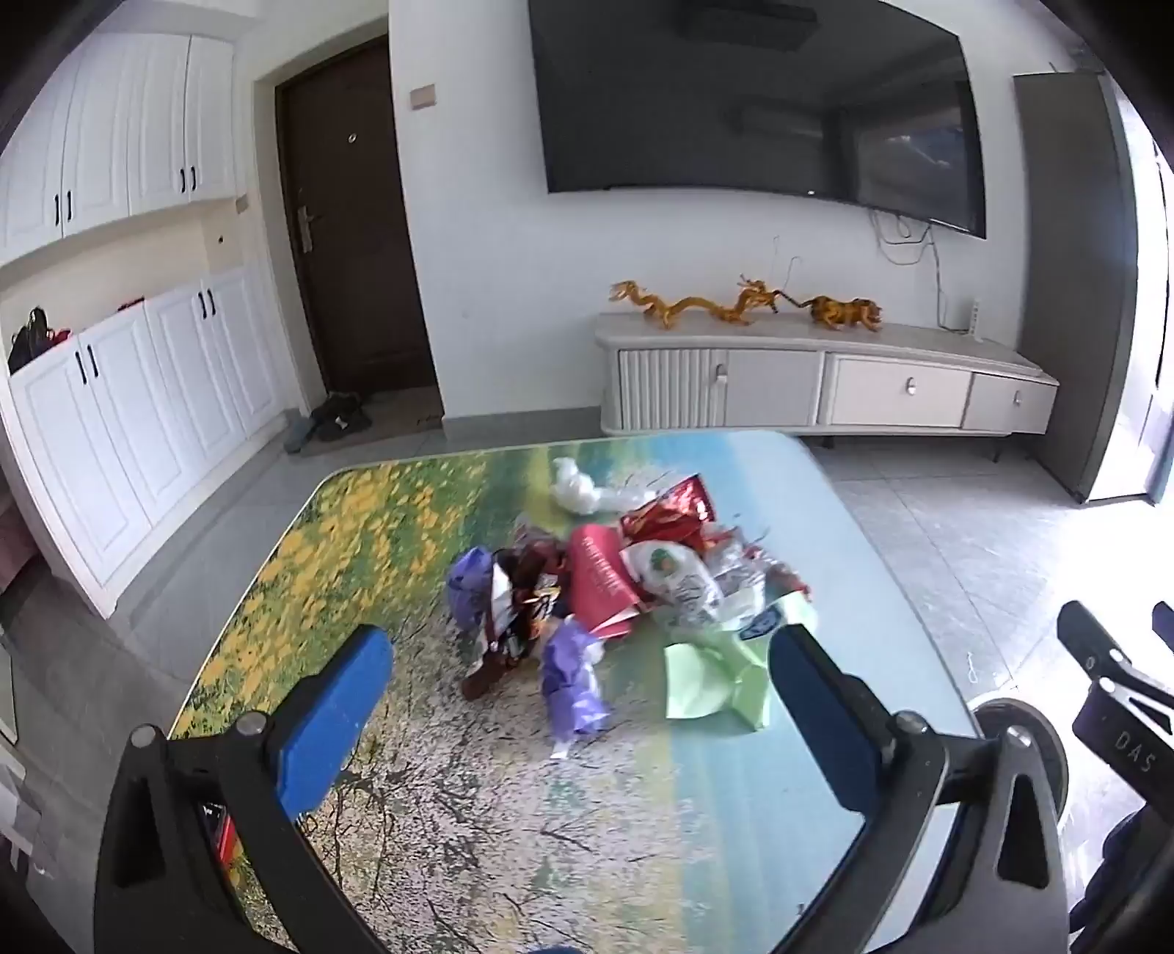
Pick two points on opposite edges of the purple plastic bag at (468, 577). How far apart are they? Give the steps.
True size ≈ 5.5 cm
Edges: (462, 629), (472, 548)
Size in the image = √((472 - 462)² + (629 - 548)²) = 82 px
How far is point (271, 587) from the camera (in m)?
0.35
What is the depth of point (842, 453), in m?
1.31
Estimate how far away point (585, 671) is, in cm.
22.8
